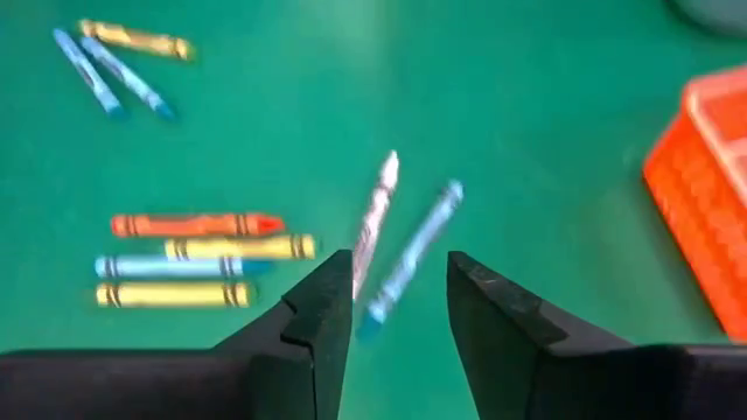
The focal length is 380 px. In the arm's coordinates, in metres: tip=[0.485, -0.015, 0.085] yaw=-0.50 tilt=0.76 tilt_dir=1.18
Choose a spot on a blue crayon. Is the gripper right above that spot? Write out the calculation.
Blue crayon: pixel (407, 253)
Where the gripper would land: (411, 310)
Offset right in the picture ≈ -0.002 m
Offset up in the picture ≈ 0.026 m
Picture right, in the arm's axes = (cos(yaw), sin(yaw)) = (cos(-0.50), sin(-0.50)) = (0.878, -0.479)
Picture up, in the arm's axes = (-sin(yaw), cos(yaw)) = (0.479, 0.878)
Move = offset right · picture right + offset up · picture up = -0.002 · (0.878, -0.479) + 0.026 · (0.479, 0.878) = (0.011, 0.024) m
New position = tip + move = (0.485, -0.015) + (0.011, 0.024) = (0.496, 0.009) m
Length of the move = √(0.011² + 0.024²) = 0.026 m
Lined up (within 0.02 m)? 0.026 ≥ 0.02, so no
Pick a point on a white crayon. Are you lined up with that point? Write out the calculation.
White crayon: pixel (374, 224)
Where the gripper would land: (411, 310)
Offset right in the picture ≈ -0.018 m
Offset up in the picture ≈ 0.041 m
Picture right, in the arm's axes = (cos(yaw), sin(yaw)) = (cos(-0.50), sin(-0.50)) = (0.878, -0.479)
Picture up, in the arm's axes = (-sin(yaw), cos(yaw)) = (0.479, 0.878)
Move = offset right · picture right + offset up · picture up = -0.018 · (0.878, -0.479) + 0.041 · (0.479, 0.878) = (0.004, 0.045) m
New position = tip + move = (0.485, -0.015) + (0.004, 0.045) = (0.489, 0.030) m
Length of the move = √(0.004² + 0.045²) = 0.045 m
Lined up (within 0.02 m)? 0.045 ≥ 0.02, so no
